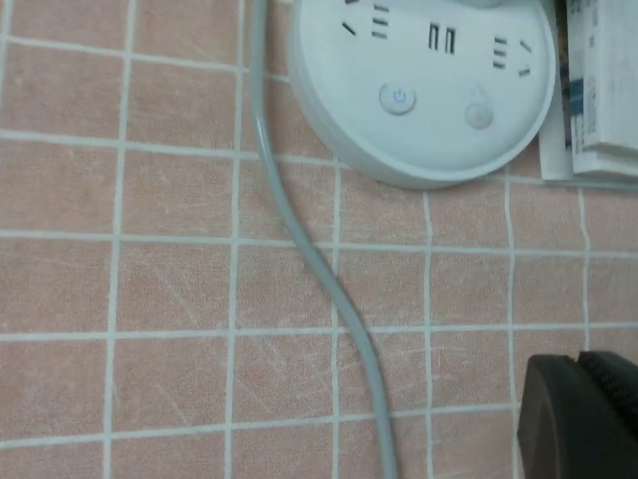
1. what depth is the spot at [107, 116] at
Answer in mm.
That's 265 mm.
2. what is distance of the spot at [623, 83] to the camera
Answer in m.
The camera is 0.312 m from the spot at [623, 83].
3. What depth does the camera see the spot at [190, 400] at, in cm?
26.1 cm from the camera.
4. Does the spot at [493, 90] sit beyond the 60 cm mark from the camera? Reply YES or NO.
NO.
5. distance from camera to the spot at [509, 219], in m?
Estimated at 0.320 m.
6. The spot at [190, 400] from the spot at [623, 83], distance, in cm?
About 26.9 cm, straight-line.
